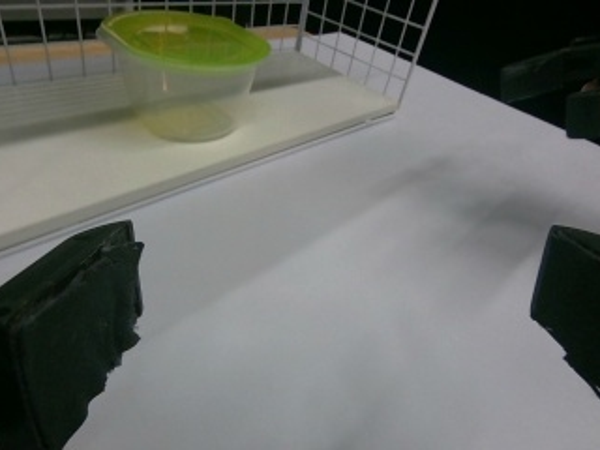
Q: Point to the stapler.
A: I don't see the stapler anywhere in the frame.
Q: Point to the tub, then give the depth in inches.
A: 182,64, 10 in
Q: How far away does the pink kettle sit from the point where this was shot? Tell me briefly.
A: I can't see the pink kettle here.
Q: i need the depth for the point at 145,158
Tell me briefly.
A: The camera is 10 in from the point at 145,158.
